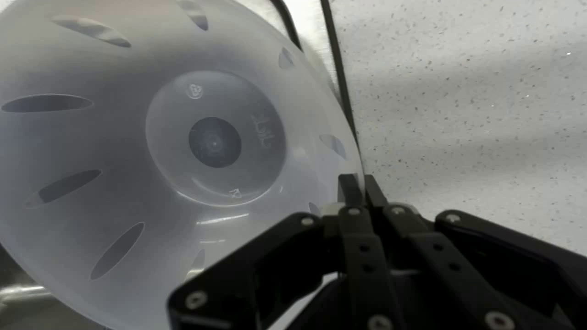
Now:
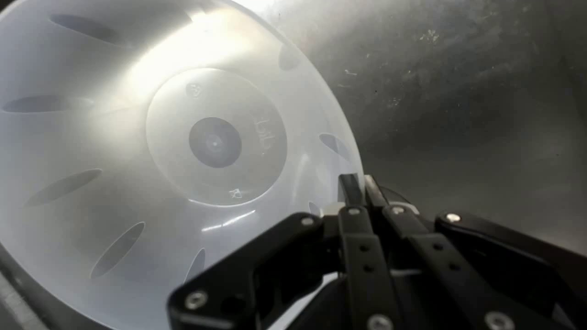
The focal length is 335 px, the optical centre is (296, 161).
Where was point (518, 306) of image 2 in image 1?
on the gripper
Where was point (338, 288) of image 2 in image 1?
on the gripper
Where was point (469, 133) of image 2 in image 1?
hidden
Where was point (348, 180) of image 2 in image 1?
on the gripper
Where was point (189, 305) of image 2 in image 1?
on the gripper
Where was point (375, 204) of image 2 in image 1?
on the gripper
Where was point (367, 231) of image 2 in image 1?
on the gripper
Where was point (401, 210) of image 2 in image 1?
on the gripper
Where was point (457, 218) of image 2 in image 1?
on the gripper
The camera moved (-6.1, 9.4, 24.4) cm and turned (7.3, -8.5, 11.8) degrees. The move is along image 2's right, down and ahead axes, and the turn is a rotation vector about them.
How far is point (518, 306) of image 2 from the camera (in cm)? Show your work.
Match in image 1: it moves with the camera, so can't triangulate
Depth by eye: about 7.3 cm
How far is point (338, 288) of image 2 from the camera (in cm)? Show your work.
Match in image 1: it moves with the camera, so can't triangulate
Depth by eye: about 8.7 cm
